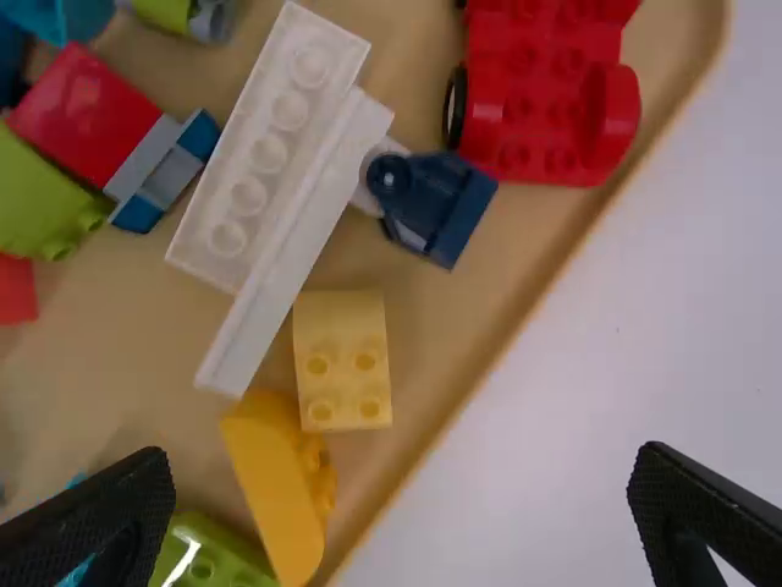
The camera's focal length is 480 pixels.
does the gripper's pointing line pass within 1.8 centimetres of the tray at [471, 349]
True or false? false
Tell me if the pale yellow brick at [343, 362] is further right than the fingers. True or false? false
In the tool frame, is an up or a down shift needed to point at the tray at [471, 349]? down
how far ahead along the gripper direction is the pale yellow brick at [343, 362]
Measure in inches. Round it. 3 inches
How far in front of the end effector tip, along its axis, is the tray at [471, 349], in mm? 88 millimetres
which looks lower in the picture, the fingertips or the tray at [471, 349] the fingertips
